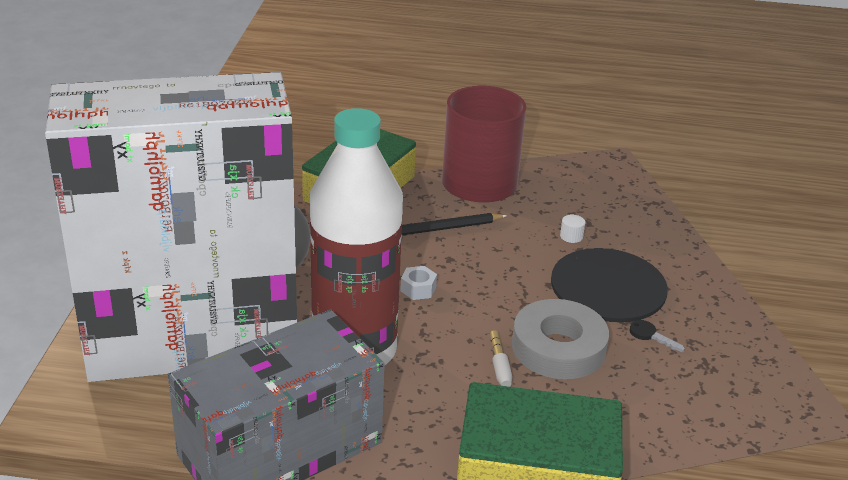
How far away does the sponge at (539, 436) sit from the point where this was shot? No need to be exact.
72 centimetres
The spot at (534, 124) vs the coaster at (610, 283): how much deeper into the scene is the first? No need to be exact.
22 centimetres
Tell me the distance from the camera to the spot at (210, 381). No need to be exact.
69 centimetres
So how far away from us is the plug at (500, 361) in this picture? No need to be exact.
82 centimetres
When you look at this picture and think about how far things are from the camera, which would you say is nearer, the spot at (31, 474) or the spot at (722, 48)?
the spot at (31, 474)
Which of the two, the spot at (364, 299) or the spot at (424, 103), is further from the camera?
the spot at (424, 103)
